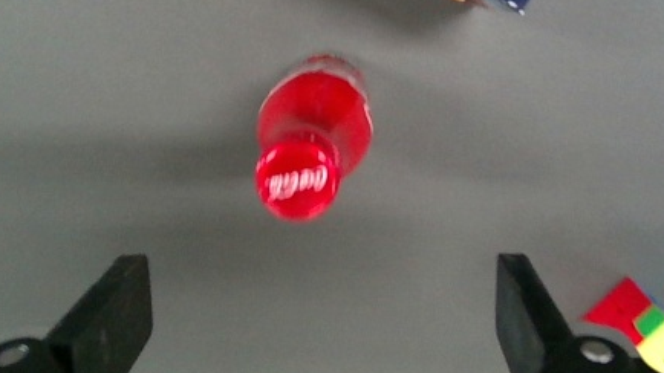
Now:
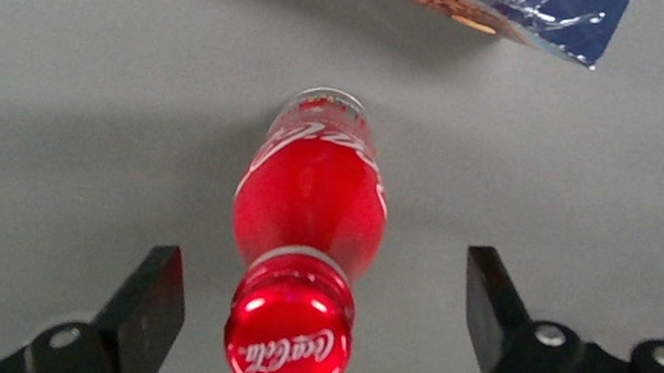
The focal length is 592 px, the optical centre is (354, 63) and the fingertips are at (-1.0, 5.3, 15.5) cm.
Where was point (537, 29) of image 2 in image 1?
out of view
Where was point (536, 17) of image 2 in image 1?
out of view
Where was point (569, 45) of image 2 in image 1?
out of view
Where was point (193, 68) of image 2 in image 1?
[220, 35]
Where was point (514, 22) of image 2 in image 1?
out of view
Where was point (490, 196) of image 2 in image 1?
[467, 140]
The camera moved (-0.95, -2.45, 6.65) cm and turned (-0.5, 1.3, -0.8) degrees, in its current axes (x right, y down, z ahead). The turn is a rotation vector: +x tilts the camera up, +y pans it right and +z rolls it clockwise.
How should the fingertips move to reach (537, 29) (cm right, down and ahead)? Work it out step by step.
Same point in image 1: out of view, so can't triangulate
Estimated depth ≈ 18.5 cm
Right of the camera = (x - centre x) × depth / focal length = (537 - 354) × 18.5 / 592 = 5.7 cm
Down from the camera = (y - centre y) × depth / focal length = (29 - 63) × 18.5 / 592 = -1.1 cm
From the fingertips = (right, down, depth) - fingertips = (5.7, -1.1, 18.5) - (-1.0, 5.3, 15.5) = (6.7, -6.4, 3.0) cm
Would closing now pinch that exact spot? no
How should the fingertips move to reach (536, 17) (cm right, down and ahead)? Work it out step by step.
Same point in image 1: out of view, so can't triangulate
Estimated depth ≈ 18.3 cm
Right of the camera = (x - centre x) × depth / focal length = (536 - 354) × 18.3 / 592 = 5.6 cm
Down from the camera = (y - centre y) × depth / focal length = (17 - 63) × 18.3 / 592 = -1.4 cm
From the fingertips = (right, down, depth) - fingertips = (5.6, -1.4, 18.3) - (-1.0, 5.3, 15.5) = (6.6, -6.7, 2.8) cm
Would closing now pinch that exact spot? no
